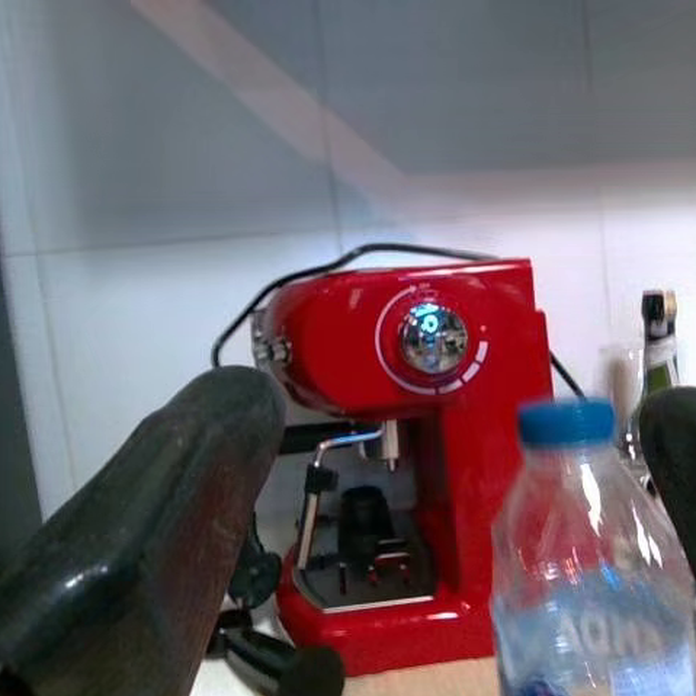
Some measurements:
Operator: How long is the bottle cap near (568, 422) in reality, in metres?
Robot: ~0.03 m
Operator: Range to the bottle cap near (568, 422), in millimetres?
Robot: ~177 mm
